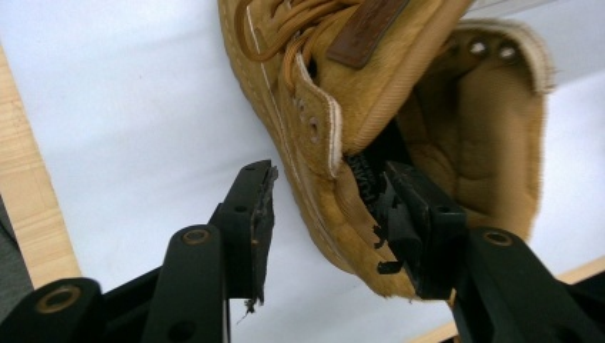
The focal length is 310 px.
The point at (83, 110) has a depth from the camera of 235 mm.
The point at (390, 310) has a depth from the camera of 263 mm.
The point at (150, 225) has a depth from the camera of 240 mm.
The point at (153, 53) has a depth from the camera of 240 mm.
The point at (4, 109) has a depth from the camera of 241 mm.
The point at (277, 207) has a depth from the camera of 251 mm.
